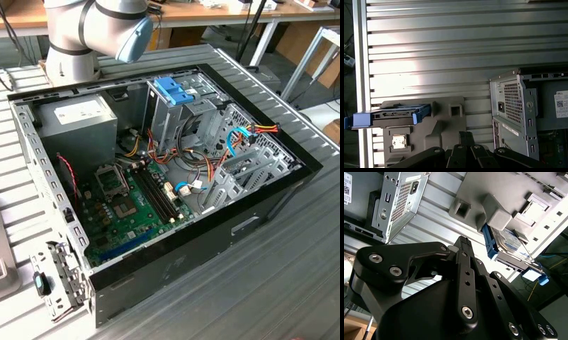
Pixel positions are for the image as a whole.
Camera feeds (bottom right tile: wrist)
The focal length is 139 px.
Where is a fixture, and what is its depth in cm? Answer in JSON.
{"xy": [498, 216], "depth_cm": 20.3}
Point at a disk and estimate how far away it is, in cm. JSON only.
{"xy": [507, 240], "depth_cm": 28.0}
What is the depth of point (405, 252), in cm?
8.9
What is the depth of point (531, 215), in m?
0.325
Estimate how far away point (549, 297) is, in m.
1.667
